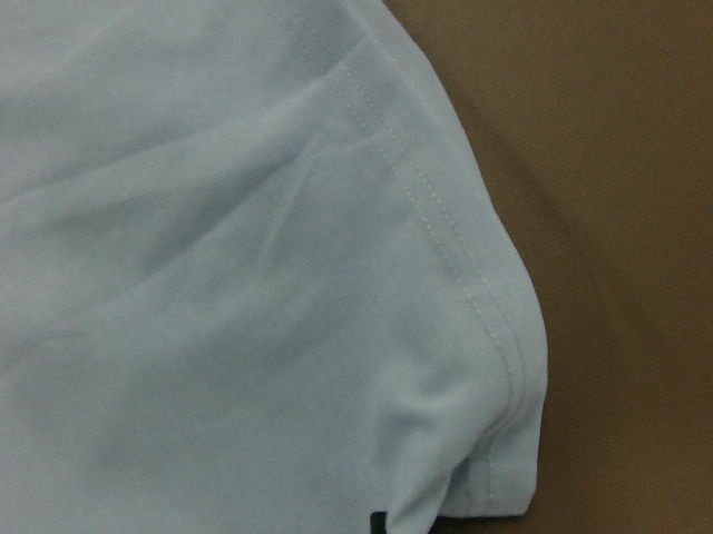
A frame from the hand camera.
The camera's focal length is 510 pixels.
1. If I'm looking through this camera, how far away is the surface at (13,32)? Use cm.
18.7
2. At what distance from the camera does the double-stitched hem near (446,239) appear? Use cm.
16.3
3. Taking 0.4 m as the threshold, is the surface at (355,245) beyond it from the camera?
no
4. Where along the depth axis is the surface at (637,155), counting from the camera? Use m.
0.166
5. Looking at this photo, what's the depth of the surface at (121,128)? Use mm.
180
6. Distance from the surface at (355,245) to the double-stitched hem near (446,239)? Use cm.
3.0
